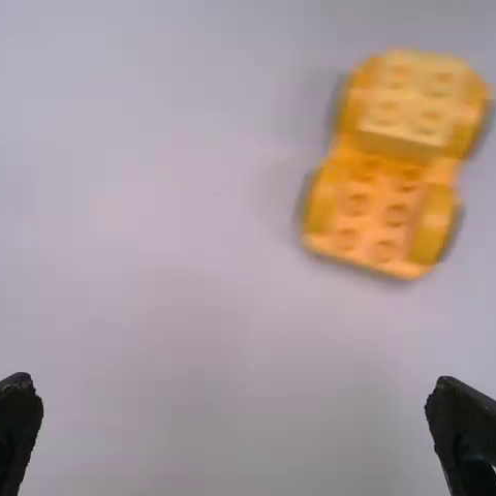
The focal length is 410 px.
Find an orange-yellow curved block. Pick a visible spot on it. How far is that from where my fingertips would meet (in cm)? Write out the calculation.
Where the fingertips would meet: pixel (232, 398), depth ≈ 9.5 cm
Orange-yellow curved block: pixel (382, 202), depth ≈ 17.2 cm
Ahead = object depth - fingertip depth = 17.2 - 9.5 = 7.7 cm
Right of the fingertips ≈ 6.5 cm
Down from the fingertips ≈ -5.6 cm
Distance = sqrt(ahead^2 + right^2 + down^2) = sqrt(7.7^2 + 6.5^2 + (-5.6)^2) = 11.5 cm
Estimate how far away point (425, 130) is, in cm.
16.0
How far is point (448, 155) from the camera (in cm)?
16.8
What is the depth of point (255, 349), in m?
0.193
